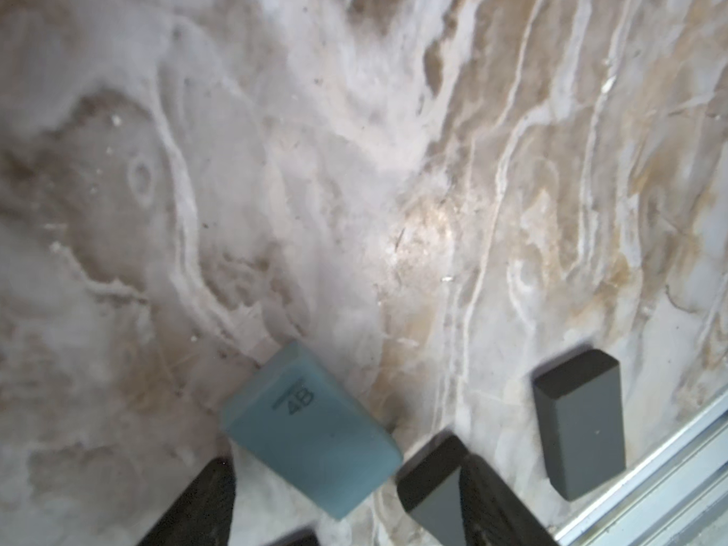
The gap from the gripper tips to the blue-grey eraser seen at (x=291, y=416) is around 2.5 cm.
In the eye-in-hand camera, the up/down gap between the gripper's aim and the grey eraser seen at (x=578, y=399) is 0.7 cm up.
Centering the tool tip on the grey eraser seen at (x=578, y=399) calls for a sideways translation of 7.0 cm to the right.
